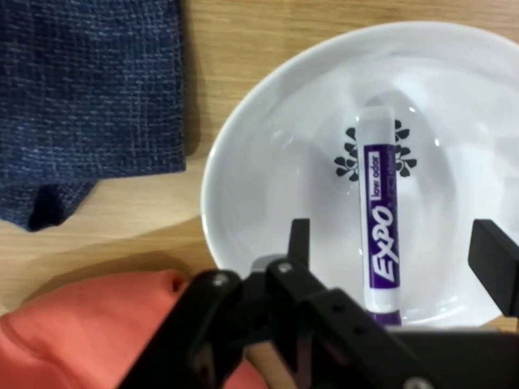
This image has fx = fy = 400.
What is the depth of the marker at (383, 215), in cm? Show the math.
True size: about 1.6 cm
Endpoints: (361, 216), (397, 215)
Size in the image = sqrt((397 - 361)^2 + (216 - 215)^2) = 36 px
Distance from the camera = focal length * true size / size in the image = 400 * 1.6 / 36 = 17.8 cm
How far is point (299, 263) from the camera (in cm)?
12.4
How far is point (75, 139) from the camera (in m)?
0.179
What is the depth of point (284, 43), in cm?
18.1
